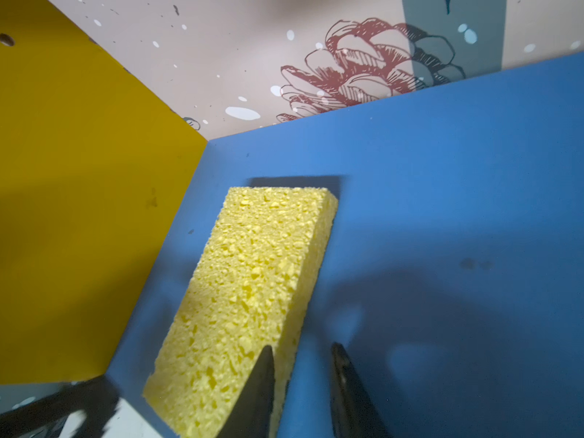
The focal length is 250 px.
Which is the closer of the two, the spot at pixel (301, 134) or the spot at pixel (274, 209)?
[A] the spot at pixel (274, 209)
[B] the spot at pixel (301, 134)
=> [A] the spot at pixel (274, 209)
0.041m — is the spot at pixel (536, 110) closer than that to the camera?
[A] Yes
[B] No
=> [B] No
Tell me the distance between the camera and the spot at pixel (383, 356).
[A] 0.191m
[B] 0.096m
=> [B] 0.096m
